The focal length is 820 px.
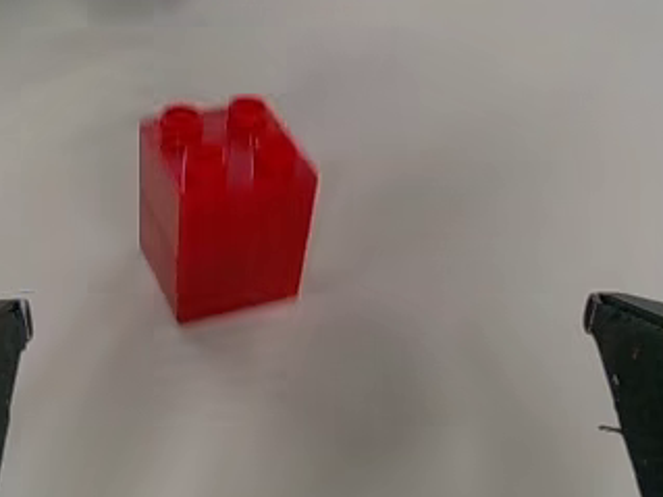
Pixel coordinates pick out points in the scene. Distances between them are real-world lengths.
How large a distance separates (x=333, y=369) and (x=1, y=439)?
107 millimetres

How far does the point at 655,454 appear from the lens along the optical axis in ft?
0.295

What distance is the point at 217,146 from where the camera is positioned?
0.568 feet

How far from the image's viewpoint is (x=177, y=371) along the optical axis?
185 millimetres

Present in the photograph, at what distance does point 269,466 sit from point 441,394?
4.4 centimetres

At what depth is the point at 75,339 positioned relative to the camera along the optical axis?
187 millimetres

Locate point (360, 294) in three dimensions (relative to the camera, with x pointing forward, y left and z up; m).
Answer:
(0.209, -0.007, -0.012)

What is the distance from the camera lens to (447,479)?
170 millimetres

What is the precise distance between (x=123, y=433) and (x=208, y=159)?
0.199 feet

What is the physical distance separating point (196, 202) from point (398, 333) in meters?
0.065

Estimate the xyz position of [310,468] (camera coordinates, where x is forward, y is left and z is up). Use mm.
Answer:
(169, 5, -46)

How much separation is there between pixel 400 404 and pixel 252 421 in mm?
33

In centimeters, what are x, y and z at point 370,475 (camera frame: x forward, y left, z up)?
(17.0, -0.8, -4.7)

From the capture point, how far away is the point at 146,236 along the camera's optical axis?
0.640ft

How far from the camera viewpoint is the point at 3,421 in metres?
0.091

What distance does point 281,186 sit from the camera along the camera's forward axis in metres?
0.169

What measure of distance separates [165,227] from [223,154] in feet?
0.069

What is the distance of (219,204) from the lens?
0.165m
